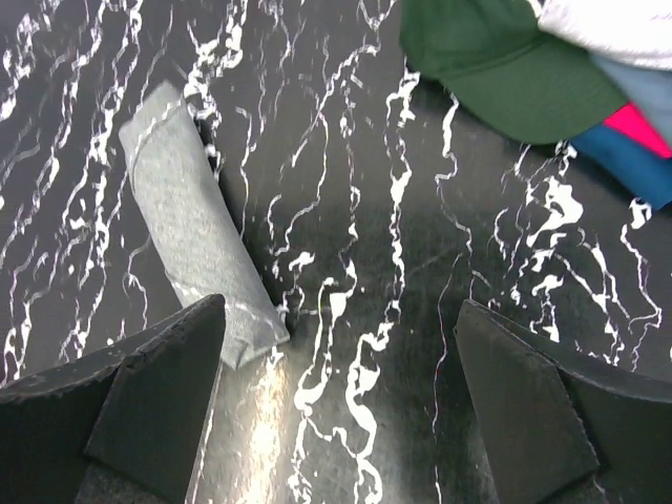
Judging by eye, the napkin at [194, 226] is 325 mm from the camera.
The picture puts pixel [187, 234] at a depth of 325 mm.
The distance from the camera to pixel [292, 349] is 325 mm.
Pixel [504, 485] is at a depth of 107 mm.
Weighing pixel [185, 26] against pixel [260, 244] for camera distance, the nearer is pixel [260, 244].
A straight line from the napkin at [194, 226] to pixel [284, 471] would be 199 mm long.
Measured point to point, pixel [260, 244] and pixel [185, 26] are 282 mm apart.
The camera sees pixel [284, 471] at a depth of 301 mm.
